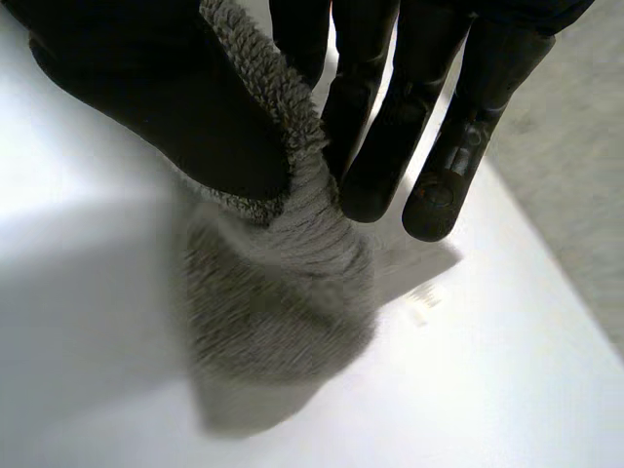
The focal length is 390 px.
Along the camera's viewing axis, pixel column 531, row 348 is 36.2 centimeters out.
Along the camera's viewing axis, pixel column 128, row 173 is 17.2 centimeters out.
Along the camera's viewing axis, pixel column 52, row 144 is 15.7 centimeters out.
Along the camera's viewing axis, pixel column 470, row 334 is 29.4 centimeters out.
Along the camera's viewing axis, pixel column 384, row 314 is 23.7 centimeters out.
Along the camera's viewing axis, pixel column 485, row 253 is 39.4 centimeters out.
